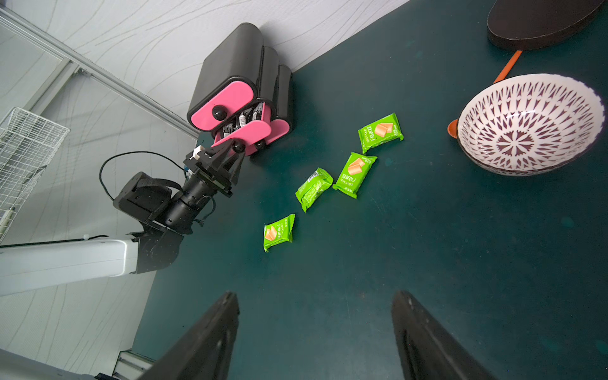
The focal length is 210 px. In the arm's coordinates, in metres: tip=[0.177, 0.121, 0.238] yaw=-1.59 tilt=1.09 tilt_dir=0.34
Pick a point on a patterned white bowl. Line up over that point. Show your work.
Patterned white bowl: pixel (530, 123)
Spot straight below the gripper: (414, 313)
Offset right in the picture ≈ 0.177 m
Offset up in the picture ≈ 0.189 m
Picture right, in the arm's axes = (cos(yaw), sin(yaw)) = (cos(-1.59), sin(-1.59)) = (-0.019, -1.000)
Picture up, in the arm's axes = (-sin(yaw), cos(yaw)) = (1.000, -0.019)
Move = offset right × picture right + offset up × picture up = 0.177 × (-0.019, -1.000) + 0.189 × (1.000, -0.019) = (0.186, -0.181) m
New position = tip + move = (0.177, 0.121) + (0.186, -0.181) = (0.363, -0.060) m
Length of the move = √(0.186² + (-0.181)²) = 0.260 m
Lined up before moving (within 0.02 m)? 0.260 ≥ 0.02, so no
